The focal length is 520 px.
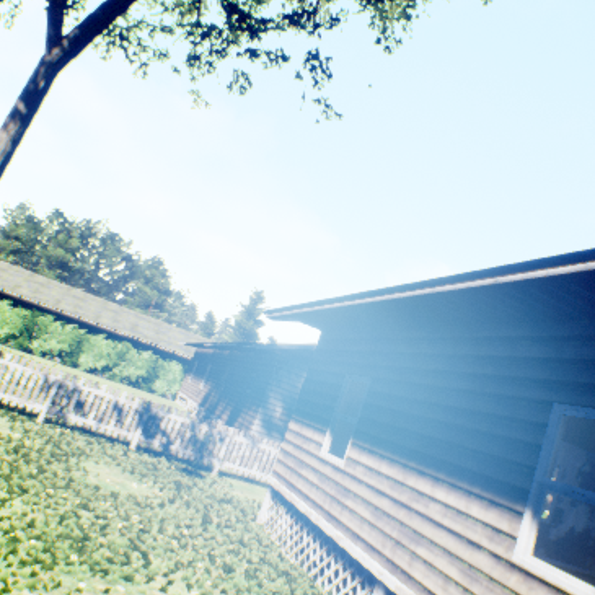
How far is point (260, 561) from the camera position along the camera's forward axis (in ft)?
27.6

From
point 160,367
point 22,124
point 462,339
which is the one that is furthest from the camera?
point 160,367

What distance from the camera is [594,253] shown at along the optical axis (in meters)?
3.84

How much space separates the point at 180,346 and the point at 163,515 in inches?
1388

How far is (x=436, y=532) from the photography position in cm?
600

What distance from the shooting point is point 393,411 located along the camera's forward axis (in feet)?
25.9

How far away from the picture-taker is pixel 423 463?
6736 millimetres

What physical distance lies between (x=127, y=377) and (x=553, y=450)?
3821 centimetres

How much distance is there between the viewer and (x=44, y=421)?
14.4 metres

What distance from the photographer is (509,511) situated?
16.9ft

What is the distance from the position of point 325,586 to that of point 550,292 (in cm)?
573

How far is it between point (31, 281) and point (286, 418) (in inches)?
1231

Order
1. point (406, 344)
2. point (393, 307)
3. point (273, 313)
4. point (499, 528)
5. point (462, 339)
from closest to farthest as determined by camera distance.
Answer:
point (499, 528) < point (462, 339) < point (393, 307) < point (406, 344) < point (273, 313)

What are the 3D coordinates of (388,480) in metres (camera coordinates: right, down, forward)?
(1.32, 2.64, 7.29)

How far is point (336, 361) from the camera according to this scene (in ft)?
34.7

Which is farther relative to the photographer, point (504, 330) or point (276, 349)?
point (276, 349)

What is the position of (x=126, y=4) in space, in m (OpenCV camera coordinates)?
(-4.20, -7.21, 13.50)

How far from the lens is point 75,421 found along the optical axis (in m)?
14.2

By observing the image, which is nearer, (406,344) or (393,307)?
(393,307)

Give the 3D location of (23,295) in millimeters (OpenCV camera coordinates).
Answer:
(-19831, 69, 38904)

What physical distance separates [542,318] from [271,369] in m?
15.3

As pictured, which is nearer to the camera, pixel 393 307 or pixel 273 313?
pixel 393 307

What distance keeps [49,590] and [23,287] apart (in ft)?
130
